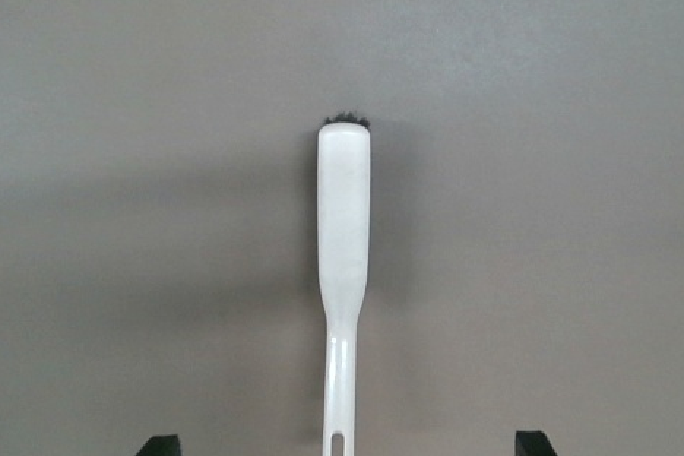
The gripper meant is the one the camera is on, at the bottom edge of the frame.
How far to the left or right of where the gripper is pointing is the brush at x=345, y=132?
1.7 centimeters left
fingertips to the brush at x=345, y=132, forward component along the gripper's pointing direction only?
26.5 centimeters
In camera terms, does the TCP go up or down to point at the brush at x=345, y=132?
up
